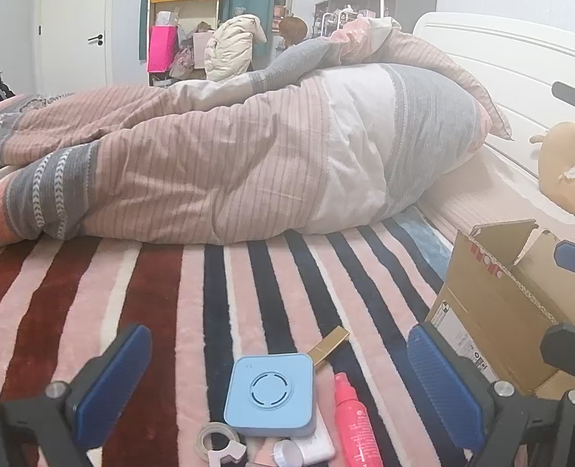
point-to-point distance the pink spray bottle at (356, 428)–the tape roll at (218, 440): 5.1 inches
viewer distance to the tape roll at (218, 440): 9.1 inches
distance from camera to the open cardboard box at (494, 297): 8.2 inches
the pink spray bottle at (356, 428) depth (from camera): 9.1 inches
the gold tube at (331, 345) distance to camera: 12.8 inches
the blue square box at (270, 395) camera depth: 9.7 inches
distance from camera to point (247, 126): 17.3 inches
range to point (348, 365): 12.6 inches
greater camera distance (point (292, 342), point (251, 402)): point (292, 342)
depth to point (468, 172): 24.5 inches
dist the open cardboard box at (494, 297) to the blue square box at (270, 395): 8.5 inches
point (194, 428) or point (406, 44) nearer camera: point (194, 428)
